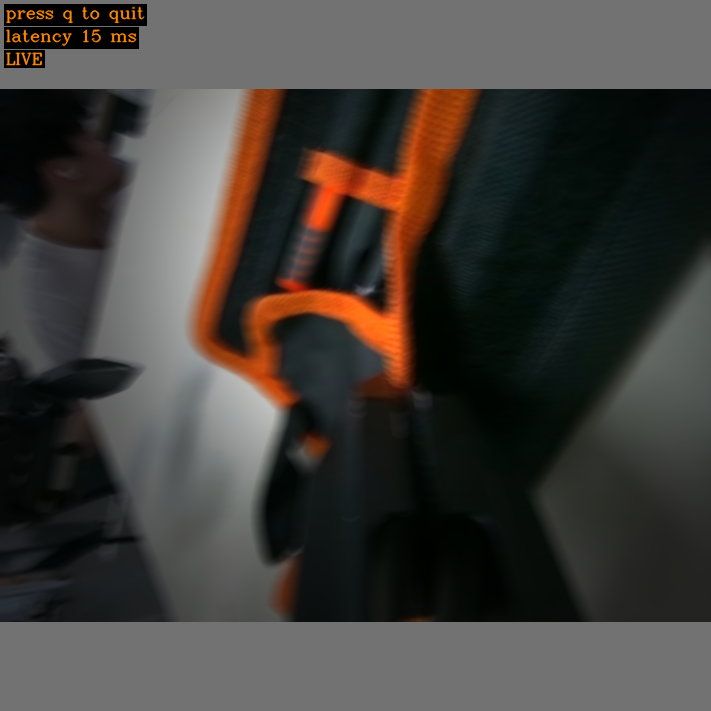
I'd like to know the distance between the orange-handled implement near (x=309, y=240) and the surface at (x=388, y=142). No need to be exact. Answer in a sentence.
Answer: It's about 4 cm.
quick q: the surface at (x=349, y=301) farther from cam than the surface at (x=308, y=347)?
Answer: no
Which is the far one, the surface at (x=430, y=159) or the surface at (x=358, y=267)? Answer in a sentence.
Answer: The surface at (x=358, y=267) is farther.
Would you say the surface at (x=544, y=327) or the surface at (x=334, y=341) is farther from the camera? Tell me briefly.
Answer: Farther: the surface at (x=334, y=341)
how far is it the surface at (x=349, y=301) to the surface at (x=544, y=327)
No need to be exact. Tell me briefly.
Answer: About 6 cm.
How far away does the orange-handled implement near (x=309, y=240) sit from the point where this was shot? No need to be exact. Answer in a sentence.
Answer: Its depth is about 14 cm.
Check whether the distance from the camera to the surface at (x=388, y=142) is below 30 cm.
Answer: yes
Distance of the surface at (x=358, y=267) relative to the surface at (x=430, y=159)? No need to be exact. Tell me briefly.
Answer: Approximately 5 cm.
